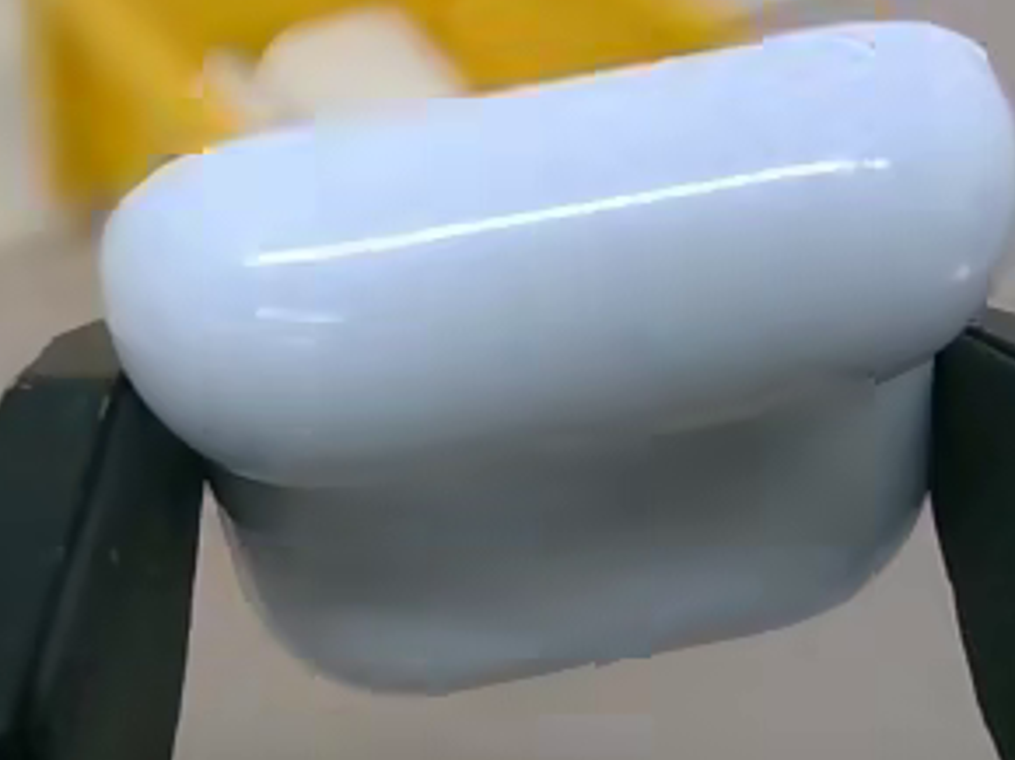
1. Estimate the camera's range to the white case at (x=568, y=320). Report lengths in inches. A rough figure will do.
approximately 3 in
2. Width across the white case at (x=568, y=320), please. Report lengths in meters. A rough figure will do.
approximately 0.05 m
